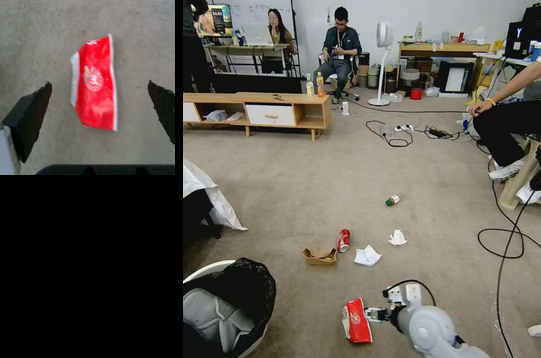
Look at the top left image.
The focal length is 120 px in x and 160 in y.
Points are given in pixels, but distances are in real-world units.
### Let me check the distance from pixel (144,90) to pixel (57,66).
It comes to 22.2 centimeters.

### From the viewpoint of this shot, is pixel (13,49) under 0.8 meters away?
Yes.

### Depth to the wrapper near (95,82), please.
The camera is 25.0 centimeters from the wrapper near (95,82).

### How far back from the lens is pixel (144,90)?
It's 24.9 centimeters away.

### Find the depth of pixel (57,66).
32.6 centimeters.

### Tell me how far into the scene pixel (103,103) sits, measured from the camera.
Pixel (103,103) sits about 24.2 centimeters away.

